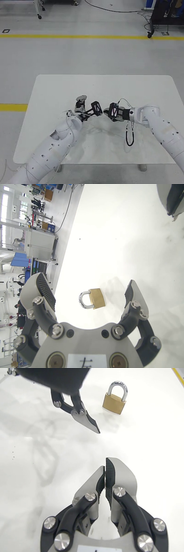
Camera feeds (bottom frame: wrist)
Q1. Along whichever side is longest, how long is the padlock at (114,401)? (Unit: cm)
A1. Roughly 6.0 cm

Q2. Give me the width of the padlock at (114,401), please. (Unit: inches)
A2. Roughly 1.7 in

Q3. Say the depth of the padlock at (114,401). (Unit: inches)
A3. Roughly 9.0 in

